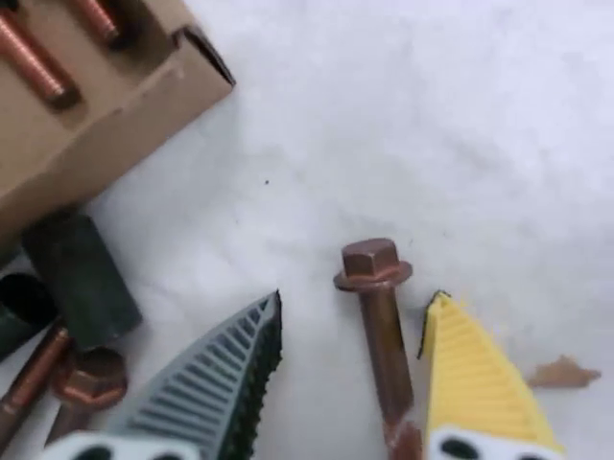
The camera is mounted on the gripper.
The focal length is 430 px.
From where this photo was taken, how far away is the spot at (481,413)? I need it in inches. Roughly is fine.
Maybe 3 inches.
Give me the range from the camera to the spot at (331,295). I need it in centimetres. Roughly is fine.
Maybe 13 centimetres.
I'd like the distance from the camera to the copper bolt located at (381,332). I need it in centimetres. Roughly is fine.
Depth: 12 centimetres.
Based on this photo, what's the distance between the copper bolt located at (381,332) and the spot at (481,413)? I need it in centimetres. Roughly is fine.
Close to 4 centimetres.
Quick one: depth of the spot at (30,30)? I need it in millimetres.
Depth: 124 millimetres.
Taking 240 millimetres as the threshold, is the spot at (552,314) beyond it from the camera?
Nope.
